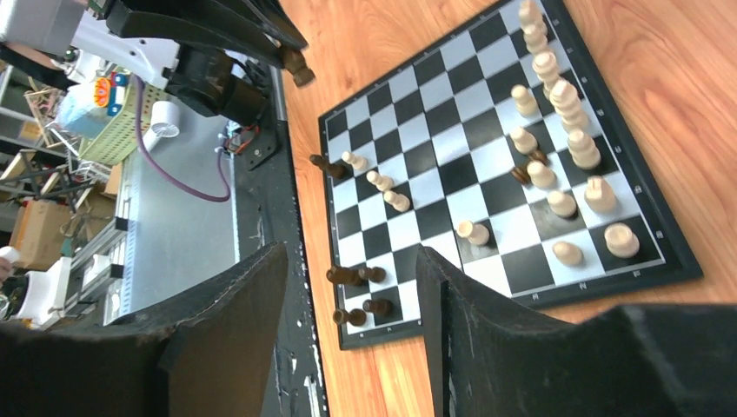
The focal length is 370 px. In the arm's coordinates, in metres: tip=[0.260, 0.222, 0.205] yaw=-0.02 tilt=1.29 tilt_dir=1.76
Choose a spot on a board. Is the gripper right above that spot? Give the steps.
Board: pixel (428, 122)
Going straight down, the gripper lands at: (491, 293)
Gap right in the image ~ -0.042 m
Gap up in the image ~ 0.167 m
Image right, in the arm's axes = (cos(yaw), sin(yaw)) = (cos(-0.02), sin(-0.02)) = (1.000, -0.020)
Image up, in the arm's axes = (-sin(yaw), cos(yaw)) = (0.020, 1.000)
Move = gap right * image right + gap up * image up = -0.042 * (1.000, -0.020) + 0.167 * (0.020, 1.000) = (-0.039, 0.168) m
Goal = tip + move = (0.260, 0.222) + (-0.039, 0.168) = (0.221, 0.390) m
Distance to move = sqrt((-0.039)**2 + 0.168**2) = 0.172 m
Lined up (within 0.02 m)? 0.172 >= 0.02, so no
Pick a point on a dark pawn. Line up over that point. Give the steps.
Dark pawn: pixel (354, 317)
Going straight down, the gripper lands at: (491, 293)
Gap right in the image ~ -0.127 m
Gap up in the image ~ -0.014 m
Image right, in the arm's axes = (cos(yaw), sin(yaw)) = (cos(-0.02), sin(-0.02)) = (1.000, -0.020)
Image up, in the arm's axes = (-sin(yaw), cos(yaw)) = (0.020, 1.000)
Move = gap right * image right + gap up * image up = -0.127 * (1.000, -0.020) + (-0.014) * (0.020, 1.000) = (-0.127, -0.011) m
Goal = tip + move = (0.260, 0.222) + (-0.127, -0.011) = (0.133, 0.211) m
Distance to move = sqrt((-0.127)**2 + (-0.011)**2) = 0.127 m
Lined up already (within 0.02 m)? 0.127 >= 0.02, so no
